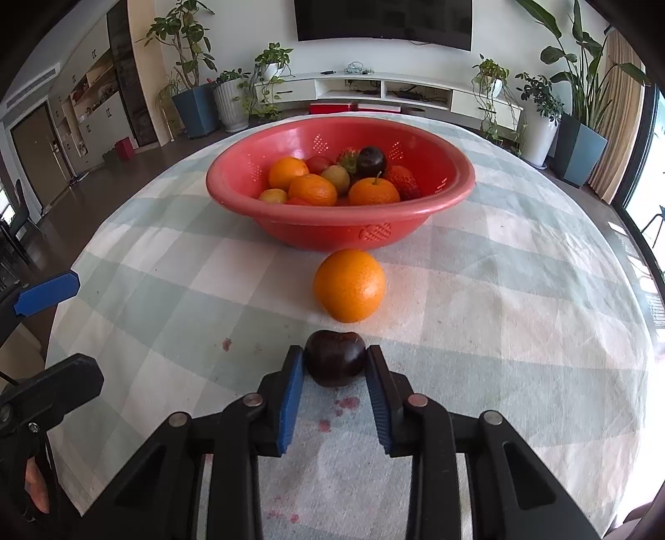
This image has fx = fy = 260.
Compute the depth of the checked tablecloth at (x=520, y=291) in camera coordinates. Answer: The camera is 148 millimetres from the checked tablecloth at (x=520, y=291).
Estimate how far from the lens the loose round orange at (x=349, y=285) is. Answer: 124 millimetres, roughly.
Give the depth of the surface at (x=306, y=318) relative to the camera. Answer: Roughly 148 millimetres from the viewpoint.
Please compute the straight-line distance between the red plastic colander bowl at (x=333, y=233) and the checked tablecloth at (x=520, y=291). Answer: It's about 139 millimetres.
Which one is deeper in the image, the red plastic colander bowl at (x=333, y=233) or the dark plum at (x=335, y=364)? Answer: The red plastic colander bowl is further.
Would you say the surface at (x=497, y=399) sits under 60 millimetres away from the camera? Reply YES or NO. Answer: NO
The surface at (x=293, y=109): less than 3000 millimetres from camera? Reply YES or NO. Answer: YES
Say the depth of the surface at (x=536, y=239). Answer: About 181 millimetres from the camera.
